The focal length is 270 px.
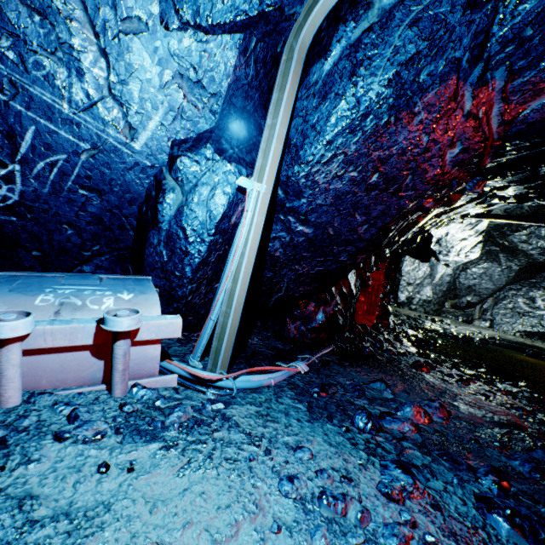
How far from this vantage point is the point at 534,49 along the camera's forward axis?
209cm

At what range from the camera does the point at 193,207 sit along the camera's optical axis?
3000 mm

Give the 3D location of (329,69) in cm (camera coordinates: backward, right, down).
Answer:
(-244, 51, -182)

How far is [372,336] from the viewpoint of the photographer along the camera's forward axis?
19.8 ft

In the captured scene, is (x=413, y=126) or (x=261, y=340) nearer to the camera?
(x=413, y=126)

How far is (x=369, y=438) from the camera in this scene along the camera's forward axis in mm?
2195

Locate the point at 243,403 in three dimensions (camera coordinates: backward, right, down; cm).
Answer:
(-238, -26, 114)

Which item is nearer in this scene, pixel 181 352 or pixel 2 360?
pixel 2 360

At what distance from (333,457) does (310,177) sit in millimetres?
2456

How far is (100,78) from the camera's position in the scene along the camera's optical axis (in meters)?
2.43

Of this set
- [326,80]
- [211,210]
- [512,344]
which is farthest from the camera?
[512,344]

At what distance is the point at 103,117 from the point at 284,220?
2100 mm

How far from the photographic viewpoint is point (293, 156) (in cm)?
278

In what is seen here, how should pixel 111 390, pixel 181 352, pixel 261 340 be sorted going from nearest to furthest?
pixel 111 390
pixel 181 352
pixel 261 340

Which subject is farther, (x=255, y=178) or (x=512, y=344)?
(x=512, y=344)

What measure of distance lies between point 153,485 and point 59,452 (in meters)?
0.60

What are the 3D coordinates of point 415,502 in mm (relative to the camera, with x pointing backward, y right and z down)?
(-1616, 851, 1366)

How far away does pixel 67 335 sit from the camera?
1984 millimetres

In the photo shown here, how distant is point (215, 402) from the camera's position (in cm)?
231

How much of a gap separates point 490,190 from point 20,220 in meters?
6.73

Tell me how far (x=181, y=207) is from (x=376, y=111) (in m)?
2.12

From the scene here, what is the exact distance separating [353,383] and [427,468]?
1.26 meters

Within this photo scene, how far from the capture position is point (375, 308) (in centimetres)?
692
